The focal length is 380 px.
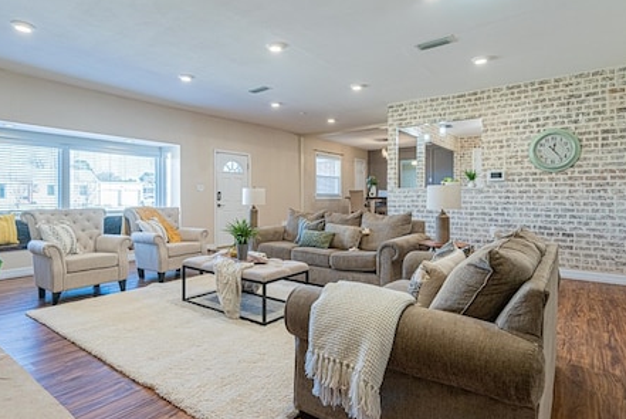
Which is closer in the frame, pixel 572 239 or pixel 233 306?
pixel 233 306

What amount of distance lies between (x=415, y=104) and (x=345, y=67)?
83.2 inches

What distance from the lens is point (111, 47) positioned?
12.5 feet

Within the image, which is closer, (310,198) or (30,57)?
(30,57)

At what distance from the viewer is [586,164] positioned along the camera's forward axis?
4876 millimetres

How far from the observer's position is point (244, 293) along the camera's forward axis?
3.88m

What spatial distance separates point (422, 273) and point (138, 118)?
18.1ft

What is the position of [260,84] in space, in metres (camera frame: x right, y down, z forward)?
(-0.73, -1.72, 5.15)

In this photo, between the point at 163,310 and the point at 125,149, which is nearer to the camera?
the point at 163,310

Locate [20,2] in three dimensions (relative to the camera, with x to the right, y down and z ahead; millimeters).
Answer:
(-2293, -1625, 2885)

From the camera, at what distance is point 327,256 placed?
4.37m

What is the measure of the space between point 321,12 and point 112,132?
3991mm

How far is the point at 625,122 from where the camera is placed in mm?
4643

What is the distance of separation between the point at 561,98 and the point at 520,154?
2.73 feet

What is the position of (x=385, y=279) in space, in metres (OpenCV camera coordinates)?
(0.73, 0.70, 3.89)

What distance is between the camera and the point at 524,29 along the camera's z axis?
11.4 feet

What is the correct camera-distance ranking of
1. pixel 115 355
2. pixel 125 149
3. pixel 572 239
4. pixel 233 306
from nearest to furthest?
pixel 115 355 → pixel 233 306 → pixel 572 239 → pixel 125 149

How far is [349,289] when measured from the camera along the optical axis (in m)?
1.69

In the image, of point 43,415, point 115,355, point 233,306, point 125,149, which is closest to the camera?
point 43,415

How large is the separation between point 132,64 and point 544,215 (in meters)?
5.53

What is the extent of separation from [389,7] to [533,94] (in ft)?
10.4

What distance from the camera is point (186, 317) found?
3.27 m

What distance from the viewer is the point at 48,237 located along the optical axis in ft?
12.7
